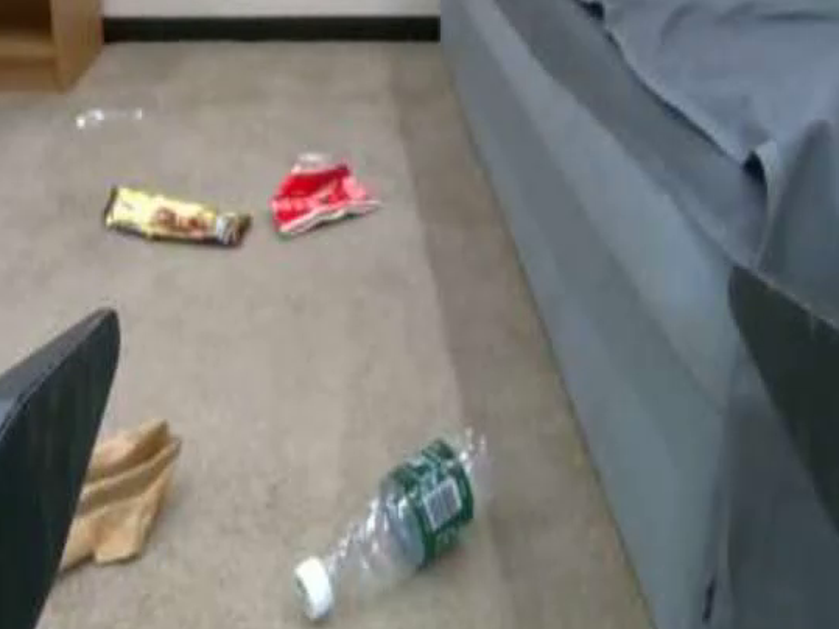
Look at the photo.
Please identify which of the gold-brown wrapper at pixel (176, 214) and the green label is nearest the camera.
the green label
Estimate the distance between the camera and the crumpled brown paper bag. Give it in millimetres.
about 635 mm
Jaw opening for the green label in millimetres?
about 52 mm
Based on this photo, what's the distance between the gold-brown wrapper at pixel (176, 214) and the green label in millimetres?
about 617 mm
